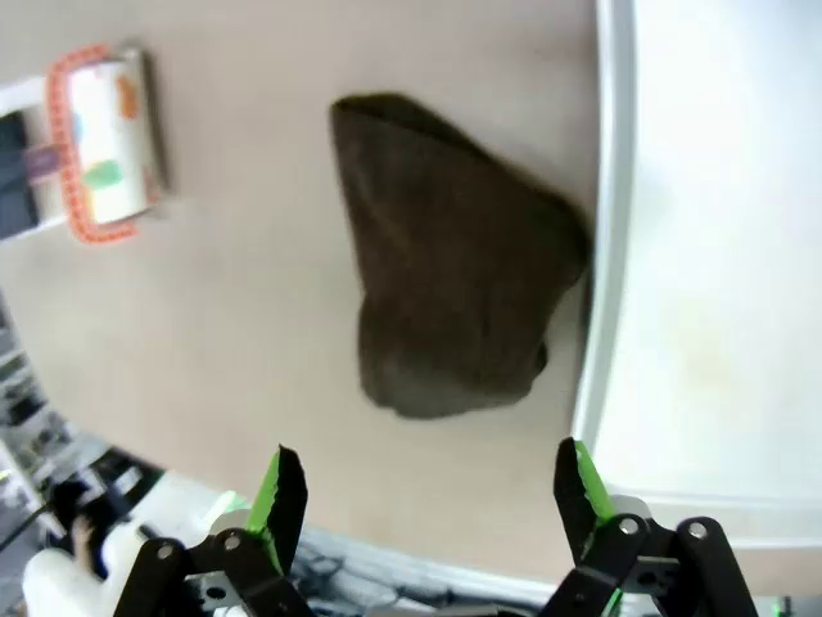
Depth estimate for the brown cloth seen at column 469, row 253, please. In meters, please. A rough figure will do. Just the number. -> 0.21
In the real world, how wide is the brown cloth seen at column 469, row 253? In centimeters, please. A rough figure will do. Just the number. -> 12
